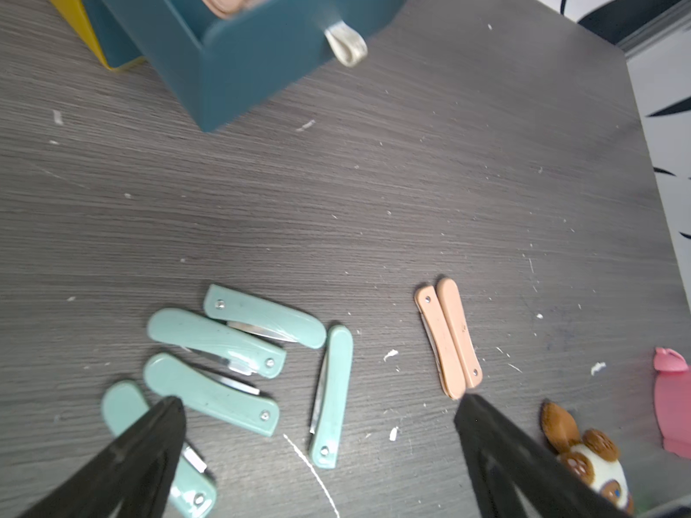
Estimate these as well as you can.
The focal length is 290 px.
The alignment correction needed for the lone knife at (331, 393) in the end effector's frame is 13 millimeters to the right and 110 millimeters down.
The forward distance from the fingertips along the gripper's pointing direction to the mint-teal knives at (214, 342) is 93 millimeters.
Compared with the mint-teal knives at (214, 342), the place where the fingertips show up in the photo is lower.
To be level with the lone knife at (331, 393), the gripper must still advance 94 millimeters.
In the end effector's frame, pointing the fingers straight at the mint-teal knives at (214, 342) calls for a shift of 71 millimeters to the left and 58 millimeters down.
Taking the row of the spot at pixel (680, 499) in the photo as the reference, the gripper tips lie above it.
